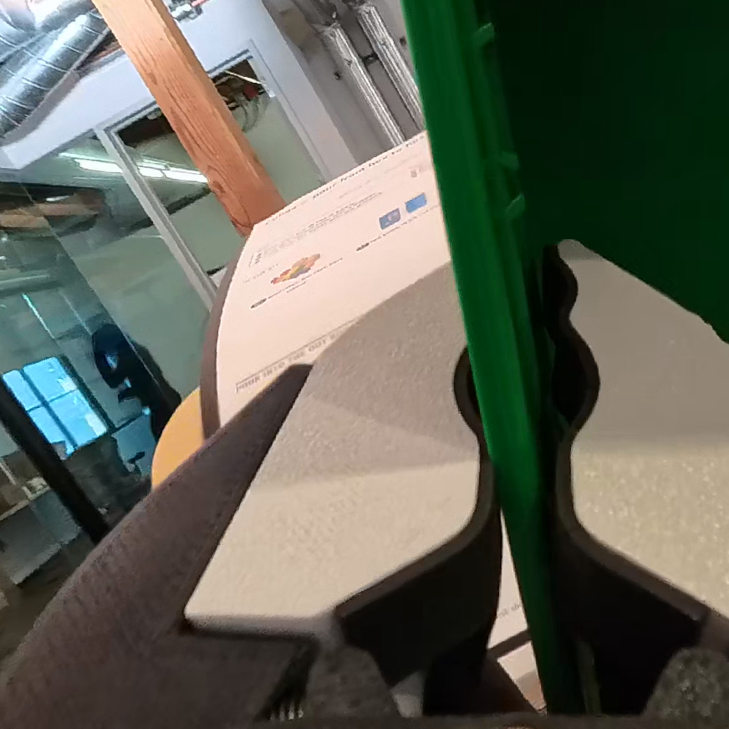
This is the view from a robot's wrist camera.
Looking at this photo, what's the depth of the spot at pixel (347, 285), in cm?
42.3 centimetres
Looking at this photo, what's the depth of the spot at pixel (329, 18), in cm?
407.6 centimetres
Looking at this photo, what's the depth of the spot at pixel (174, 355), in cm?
538.0 centimetres
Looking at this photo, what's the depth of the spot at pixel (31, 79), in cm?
351.2 centimetres
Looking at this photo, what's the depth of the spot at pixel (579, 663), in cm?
10.1 centimetres
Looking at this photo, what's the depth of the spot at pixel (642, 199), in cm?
15.4 centimetres
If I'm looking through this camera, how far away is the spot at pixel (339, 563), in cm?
7.3 centimetres
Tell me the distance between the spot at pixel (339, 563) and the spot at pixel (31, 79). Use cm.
399.8 centimetres
